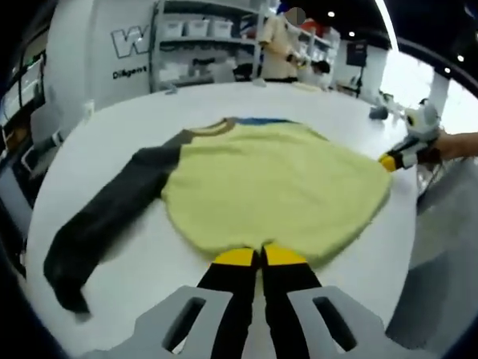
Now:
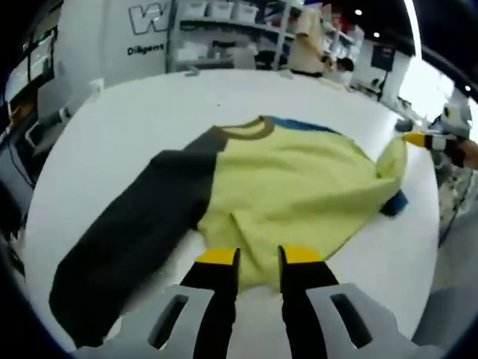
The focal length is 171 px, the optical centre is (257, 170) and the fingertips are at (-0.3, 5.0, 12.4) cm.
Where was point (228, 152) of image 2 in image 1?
[192, 144]
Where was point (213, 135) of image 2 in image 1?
[182, 135]
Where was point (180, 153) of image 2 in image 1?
[154, 148]
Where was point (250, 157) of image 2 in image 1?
[211, 146]
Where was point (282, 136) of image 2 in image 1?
[240, 130]
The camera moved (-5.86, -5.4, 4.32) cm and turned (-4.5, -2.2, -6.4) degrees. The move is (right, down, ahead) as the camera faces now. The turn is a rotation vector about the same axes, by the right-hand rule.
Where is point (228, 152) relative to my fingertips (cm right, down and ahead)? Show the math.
Match in image 1: (192, 144)
Lens distortion: too large to triangulate
Depth by eye: about 23.7 cm
Right of the camera = (x - centre x) * depth / focal length = (228 - 257) * 23.7 / 171 = -4.0 cm
Down from the camera = (y - centre y) * depth / focal length = (152 - 170) * 23.7 / 171 = -2.5 cm
From the fingertips = (right, down, depth) - fingertips = (-4.0, -2.5, 23.7) - (-0.3, 5.0, 12.4) = (-3.7, -7.5, 11.3) cm
Between the fingers? no
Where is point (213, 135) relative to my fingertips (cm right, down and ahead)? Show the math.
Match in image 1: (182, 135)
Lens distortion: too large to triangulate
Depth by eye: about 28.6 cm
Right of the camera: about -7.7 cm
Down from the camera: about -6.1 cm
From the fingertips = (right, down, depth) - fingertips = (-7.7, -6.1, 28.6) - (-0.3, 5.0, 12.4) = (-7.4, -11.1, 16.2) cm
Between the fingers? no
